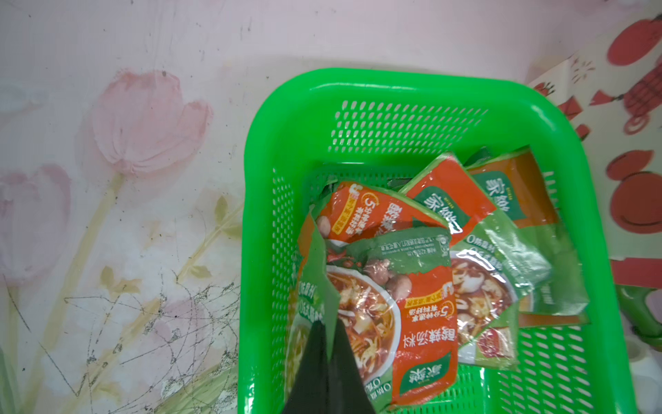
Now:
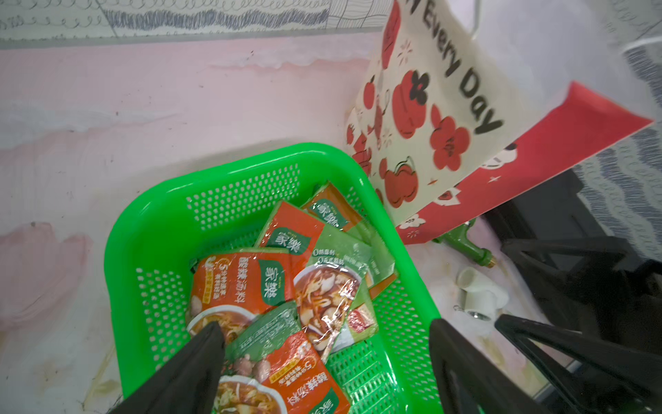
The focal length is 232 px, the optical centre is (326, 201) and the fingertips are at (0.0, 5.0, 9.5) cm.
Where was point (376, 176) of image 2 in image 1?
[594, 170]
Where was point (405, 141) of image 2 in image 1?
out of view
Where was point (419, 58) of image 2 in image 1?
out of view
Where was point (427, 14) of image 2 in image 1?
out of view
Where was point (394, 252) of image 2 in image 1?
[593, 289]
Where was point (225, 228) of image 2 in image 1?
[348, 159]
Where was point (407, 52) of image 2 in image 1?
out of view
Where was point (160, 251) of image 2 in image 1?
[289, 156]
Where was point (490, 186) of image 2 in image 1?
out of view
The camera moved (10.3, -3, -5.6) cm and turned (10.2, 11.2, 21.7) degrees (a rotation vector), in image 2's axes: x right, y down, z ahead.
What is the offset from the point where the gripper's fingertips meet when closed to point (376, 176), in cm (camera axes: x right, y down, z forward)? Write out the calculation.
In image 1: (594, 170)
Lens distortion: small
Corrected for the turn = (594, 170) rotated by (-10.2, -11.2, -21.7) degrees = (484, 142)
Disparity in x = 484 - 376 = 108 px
Pixels from centre = 484 - 326 = 158 px
Depth = (focal length * move right - pixels from centre * move ahead) / disparity = (232 * 10.3 - 158 * (-5.6)) / 108 = (2389.6 - (-884.8)) / 108 = 3274.4 / 108 = 30.3 cm
Right of the camera ≈ 6.5 cm
Down from the camera ≈ -3.1 cm
From the fingertips = (right, down, depth) - fingertips = (6.5, -3.1, 30.3) - (0.0, 5.0, 9.5) = (6.5, -8.1, 20.8) cm
Would closing now pinch that exact spot? no
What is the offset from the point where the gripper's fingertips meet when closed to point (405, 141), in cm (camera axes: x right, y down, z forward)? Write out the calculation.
In image 1: out of view, so can't triangulate
Estimated depth ≈ 22.8 cm
Right of the camera ≈ 7.8 cm
Down from the camera ≈ -5.5 cm
From the fingertips = (right, down, depth) - fingertips = (7.8, -5.5, 22.8) - (0.0, 5.0, 9.5) = (7.8, -10.5, 13.3) cm
Would closing now pinch that exact spot? no
